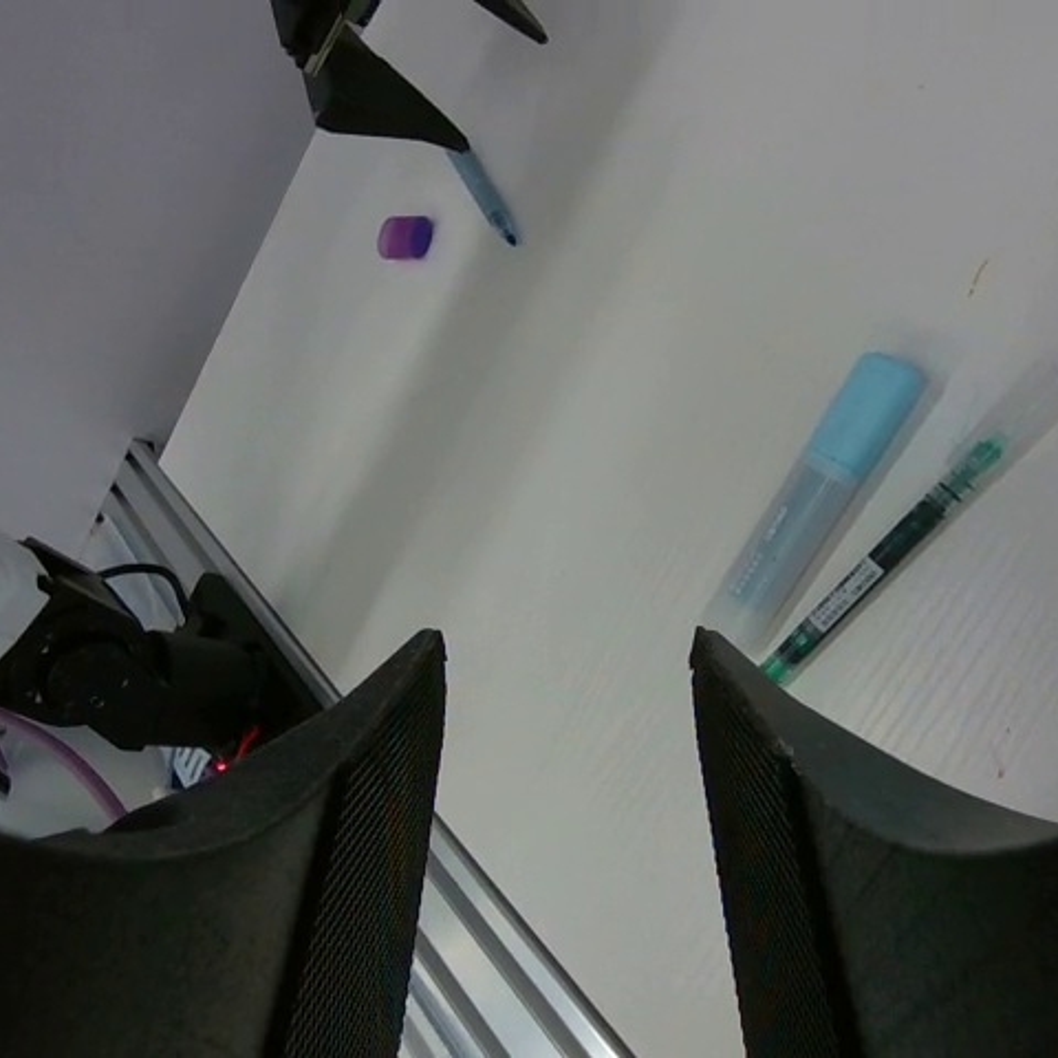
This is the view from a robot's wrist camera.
**Question:** If you cut the picture in two and binned the half with the small pale-blue pen cap at [882, 386], which half, right or left, did you bin?
**Answer:** right

**Question:** Claim one: the small pale-blue pen cap at [882, 386] sits left of the purple cap at [402, 241]. Claim two: the small pale-blue pen cap at [882, 386] sits right of the purple cap at [402, 241]. Which claim is false, the first claim or the second claim?
**Answer:** the first claim

**Question:** To get the purple cap at [402, 241] sharp after focusing on the small pale-blue pen cap at [882, 386], would the focus have to move farther out?
**Answer:** yes

